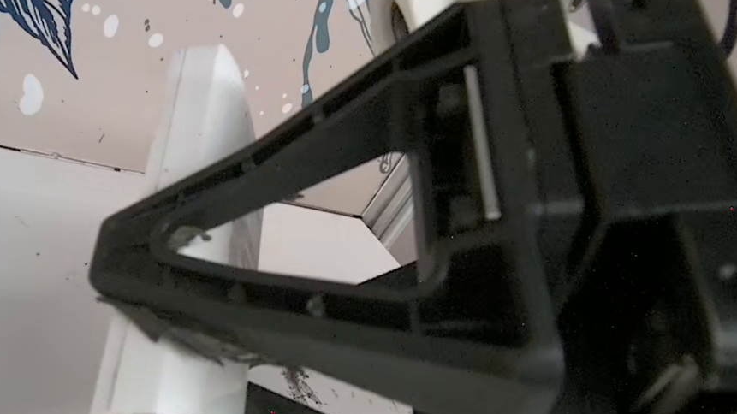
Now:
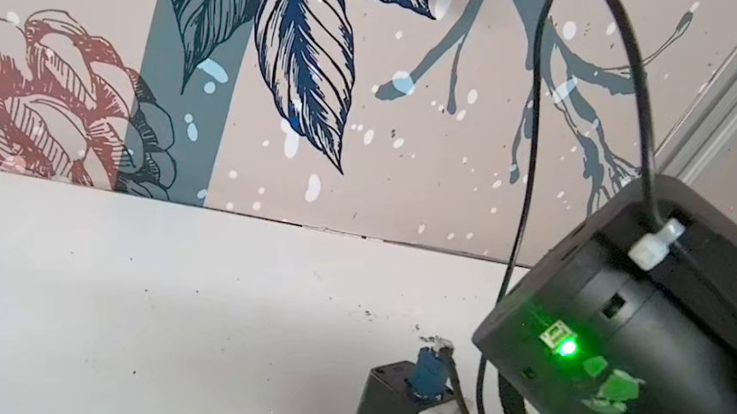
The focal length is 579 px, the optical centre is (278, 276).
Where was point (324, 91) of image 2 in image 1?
out of view
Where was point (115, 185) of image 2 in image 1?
out of view
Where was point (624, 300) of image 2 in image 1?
moved
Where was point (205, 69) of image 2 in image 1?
out of view
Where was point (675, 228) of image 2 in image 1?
moved
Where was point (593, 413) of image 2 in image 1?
moved
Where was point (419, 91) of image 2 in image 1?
out of view
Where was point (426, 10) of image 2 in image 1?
out of view
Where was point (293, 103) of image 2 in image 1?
out of view
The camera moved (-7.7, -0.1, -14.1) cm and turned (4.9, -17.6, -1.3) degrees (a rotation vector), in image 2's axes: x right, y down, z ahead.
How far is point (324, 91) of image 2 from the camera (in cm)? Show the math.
In image 1: out of view, so can't triangulate
Depth ≈ 55.4 cm
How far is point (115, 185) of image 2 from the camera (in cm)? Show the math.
In image 1: out of view, so can't triangulate
Depth ≈ 53.2 cm
